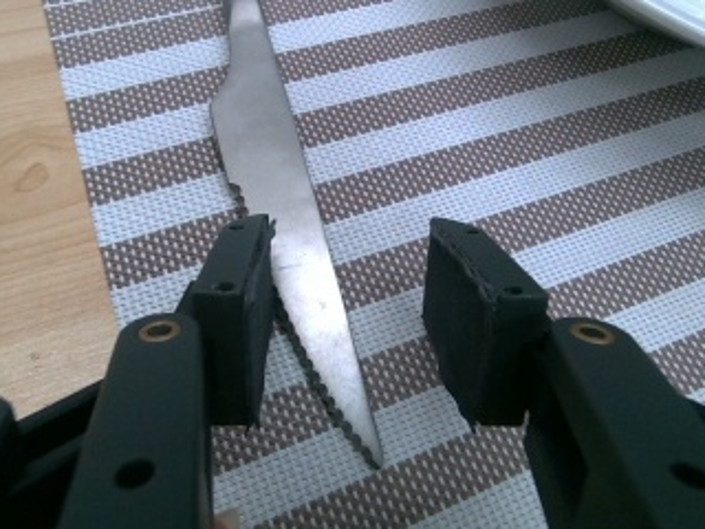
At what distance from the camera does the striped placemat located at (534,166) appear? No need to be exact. It's about 0.14 m away.
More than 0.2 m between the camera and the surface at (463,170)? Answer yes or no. no
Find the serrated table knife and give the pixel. (278,166)
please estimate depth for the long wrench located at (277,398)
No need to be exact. I don't see a long wrench.
